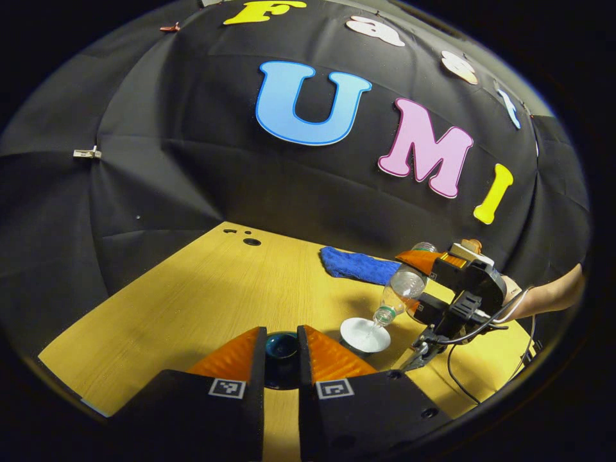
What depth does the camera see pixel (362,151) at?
562 millimetres
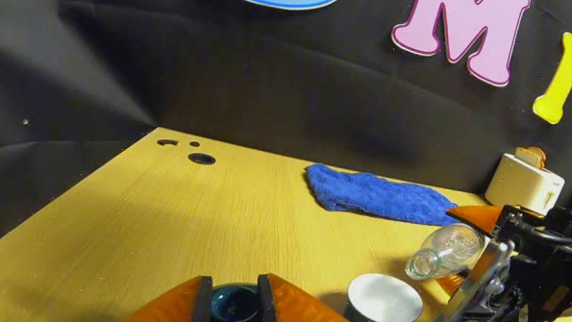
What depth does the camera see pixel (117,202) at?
349 millimetres
